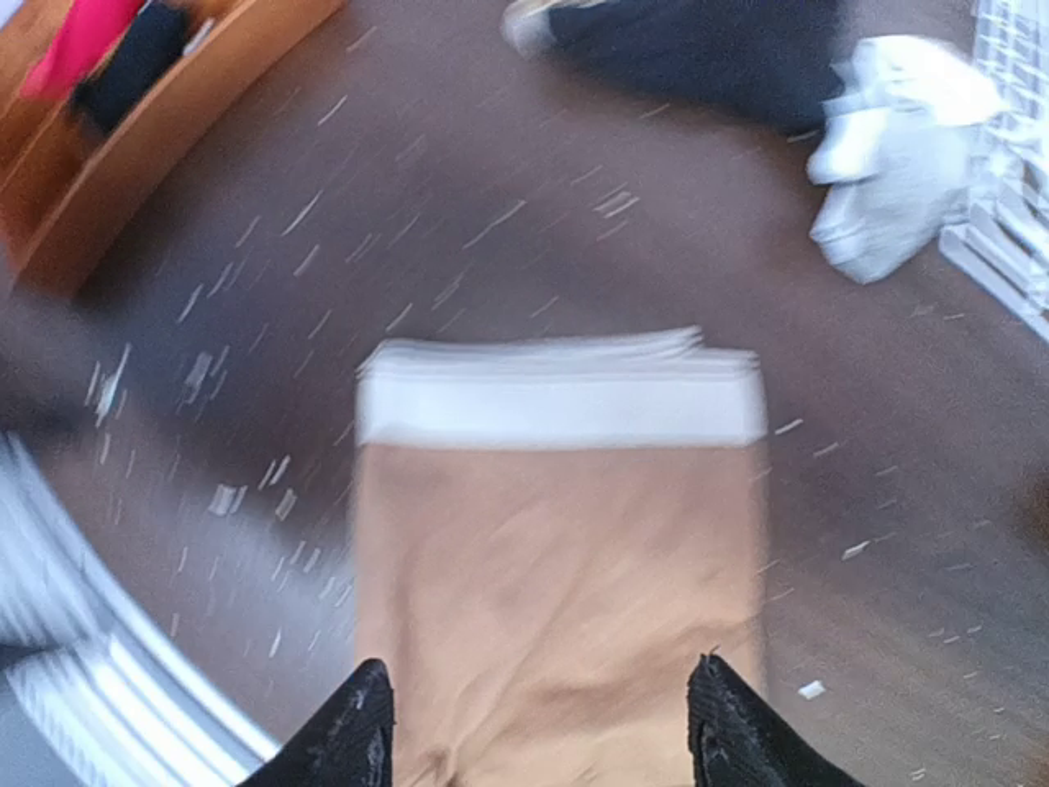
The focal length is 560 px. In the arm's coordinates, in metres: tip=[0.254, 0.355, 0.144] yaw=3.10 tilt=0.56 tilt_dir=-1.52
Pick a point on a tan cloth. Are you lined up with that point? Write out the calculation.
Tan cloth: at (544, 591)
Spot straight below the gripper: (558, 568)
Gap right in the image ≈ -0.006 m
Gap up in the image ≈ -0.010 m
Image right, in the arm's axes = (cos(yaw), sin(yaw)) = (cos(3.10), sin(3.10)) = (-0.999, 0.042)
Image up, in the arm's axes = (-sin(yaw), cos(yaw)) = (-0.042, -0.999)
Move = gap right × image right + gap up × image up = -0.006 × (-0.999, 0.042) + (-0.010) × (-0.042, -0.999) = (0.006, 0.010) m
Goal = tip + move = (0.254, 0.355) + (0.006, 0.010) = (0.260, 0.365) m
Length of the move = √(0.006² + 0.010²) = 0.012 m
Lined up (within 0.02 m)? 0.012 < 0.02, so yes
